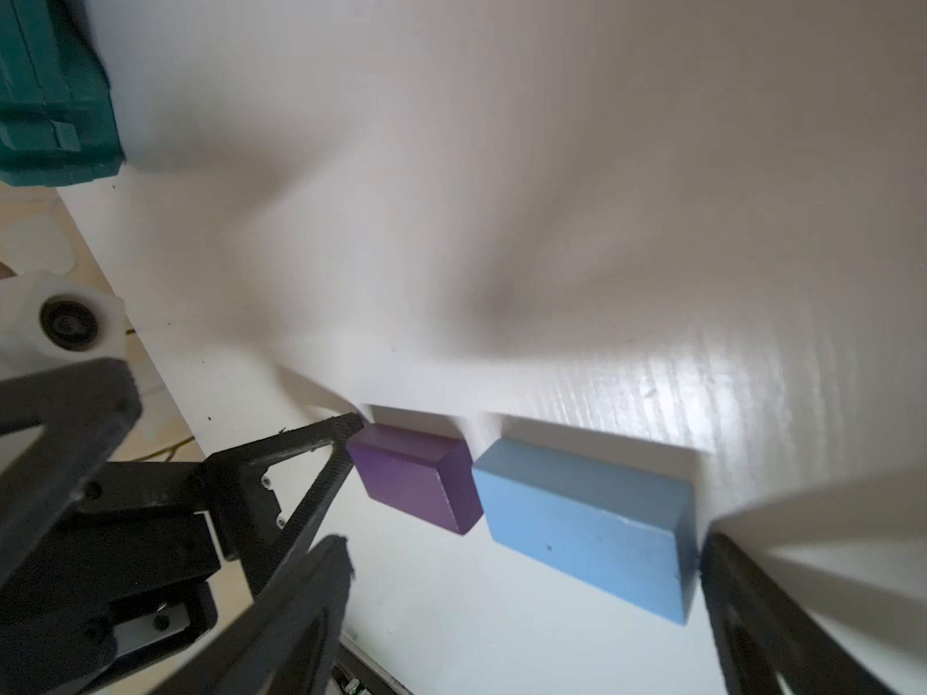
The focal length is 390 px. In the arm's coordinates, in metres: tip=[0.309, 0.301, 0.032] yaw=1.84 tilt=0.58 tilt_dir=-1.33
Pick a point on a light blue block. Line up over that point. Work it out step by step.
Light blue block: at (585, 529)
Spot straight below the gripper: (543, 532)
Gap right in the picture ≈ 0.012 m
Gap up in the picture ≈ 0.009 m
Picture right, in the arm's axes = (cos(yaw), sin(yaw)) = (cos(1.84), sin(1.84)) = (-0.266, 0.964)
Picture up, in the arm's axes = (-sin(yaw), cos(yaw)) = (-0.964, -0.266)
Move = gap right × picture right + gap up × picture up = 0.012 × (-0.266, 0.964) + 0.009 × (-0.964, -0.266) = (-0.012, 0.009) m
New position = tip + move = (0.309, 0.301) + (-0.012, 0.009) = (0.297, 0.310) m
Length of the move = √((-0.012)² + 0.009²) = 0.015 m
Lined up already (within 0.02 m)? 0.015 < 0.02, so yes
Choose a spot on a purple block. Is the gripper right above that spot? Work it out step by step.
Purple block: at (417, 475)
Spot straight below the gripper: (543, 532)
Gap right in the picture ≈ -0.049 m
Gap up in the picture ≈ -0.008 m (measured in the arm's xy plane; from this camera angle, the point appears above the landing spot)
Picture right, in the arm's axes = (cos(yaw), sin(yaw)) = (cos(1.84), sin(1.84)) = (-0.266, 0.964)
Picture up, in the arm's axes = (-sin(yaw), cos(yaw)) = (-0.964, -0.266)
Move = gap right × picture right + gap up × picture up = -0.049 × (-0.266, 0.964) + (-0.008) × (-0.964, -0.266) = (0.021, -0.045) m
New position = tip + move = (0.309, 0.301) + (0.021, -0.045) = (0.330, 0.256) m
Length of the move = √(0.021² + (-0.045)²) = 0.050 m
Lined up (within 0.02 m)? 0.050 ≥ 0.02, so no
